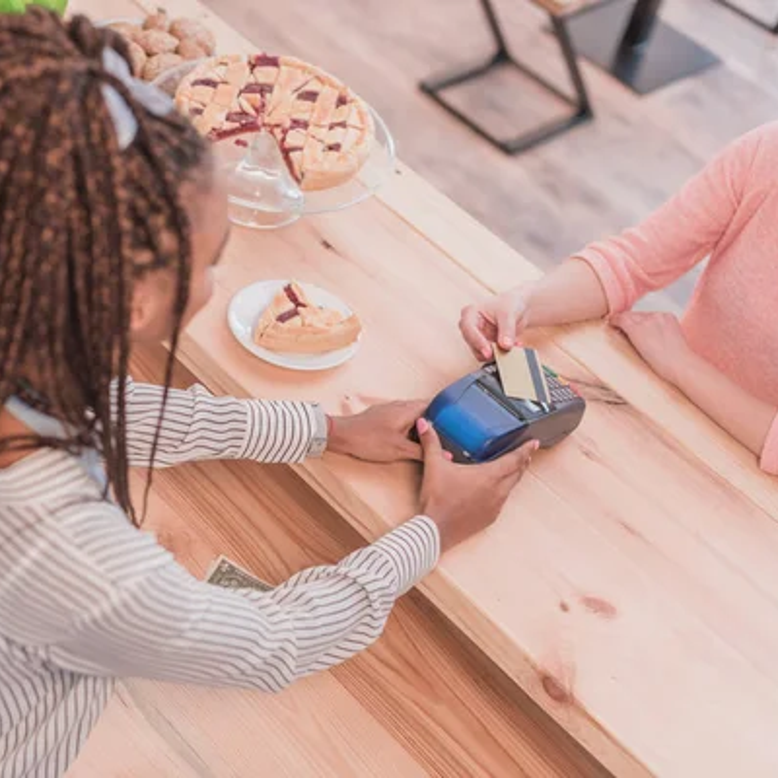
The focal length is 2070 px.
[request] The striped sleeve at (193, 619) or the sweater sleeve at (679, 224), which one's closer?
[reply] Closer: the striped sleeve
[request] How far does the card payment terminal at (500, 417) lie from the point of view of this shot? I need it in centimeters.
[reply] It's about 226.0 centimeters away.
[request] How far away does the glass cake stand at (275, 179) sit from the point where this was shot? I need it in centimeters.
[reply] Roughly 258.1 centimeters.
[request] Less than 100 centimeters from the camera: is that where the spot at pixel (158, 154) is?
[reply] Nope.
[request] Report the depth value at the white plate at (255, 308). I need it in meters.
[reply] Approximately 2.433 meters.
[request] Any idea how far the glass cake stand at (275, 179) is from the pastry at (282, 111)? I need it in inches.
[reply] roughly 4.3 inches
